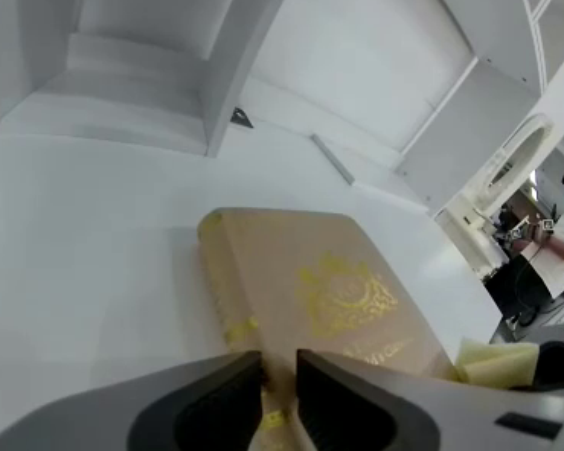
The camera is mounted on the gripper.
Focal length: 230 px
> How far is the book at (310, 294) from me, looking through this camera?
About 14.4 cm
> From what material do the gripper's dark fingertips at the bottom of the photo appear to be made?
Black rubber or plastic
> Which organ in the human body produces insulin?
The pancreas
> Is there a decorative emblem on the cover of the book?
Yes, there is.
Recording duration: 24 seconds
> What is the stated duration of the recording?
The stated duration of the recording is 24 seconds.
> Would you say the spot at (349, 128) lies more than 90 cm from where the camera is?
No
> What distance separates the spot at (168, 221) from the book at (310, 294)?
About 13.6 cm
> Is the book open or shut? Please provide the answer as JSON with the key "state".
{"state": "shut"}
